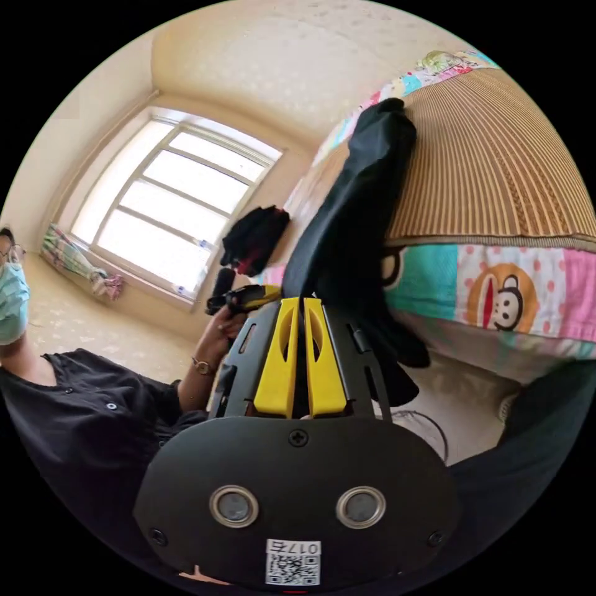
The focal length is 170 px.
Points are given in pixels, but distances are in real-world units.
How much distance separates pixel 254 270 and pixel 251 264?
3.3 centimetres

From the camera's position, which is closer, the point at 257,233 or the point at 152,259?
the point at 257,233

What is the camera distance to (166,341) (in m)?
1.164

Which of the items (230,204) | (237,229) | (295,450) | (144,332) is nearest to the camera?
(295,450)

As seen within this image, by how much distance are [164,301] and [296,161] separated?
1887 mm

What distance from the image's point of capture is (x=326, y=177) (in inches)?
23.70

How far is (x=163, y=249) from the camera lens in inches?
52.67

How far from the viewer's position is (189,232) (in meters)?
1.413

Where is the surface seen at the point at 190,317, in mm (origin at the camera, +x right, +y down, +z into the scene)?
(-938, 113, 1388)

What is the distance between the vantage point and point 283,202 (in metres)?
1.517

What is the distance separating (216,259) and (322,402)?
5.372ft

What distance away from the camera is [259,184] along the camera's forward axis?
4.677ft

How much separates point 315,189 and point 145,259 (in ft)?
5.412

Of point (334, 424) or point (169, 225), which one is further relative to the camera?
point (169, 225)

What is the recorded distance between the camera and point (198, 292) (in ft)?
4.577

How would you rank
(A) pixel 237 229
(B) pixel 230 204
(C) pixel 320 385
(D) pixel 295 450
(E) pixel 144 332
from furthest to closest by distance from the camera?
(B) pixel 230 204, (E) pixel 144 332, (A) pixel 237 229, (C) pixel 320 385, (D) pixel 295 450

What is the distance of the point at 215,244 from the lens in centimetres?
145.2

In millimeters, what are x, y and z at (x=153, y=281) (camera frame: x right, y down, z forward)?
(-1332, -217, 1310)

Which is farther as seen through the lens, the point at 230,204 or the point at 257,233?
the point at 230,204

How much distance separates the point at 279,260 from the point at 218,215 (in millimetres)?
1328

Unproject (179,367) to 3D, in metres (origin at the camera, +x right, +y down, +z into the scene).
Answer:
(-0.773, 0.415, 0.970)

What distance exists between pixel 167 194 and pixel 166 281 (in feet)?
2.998

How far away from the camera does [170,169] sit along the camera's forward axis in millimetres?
1231
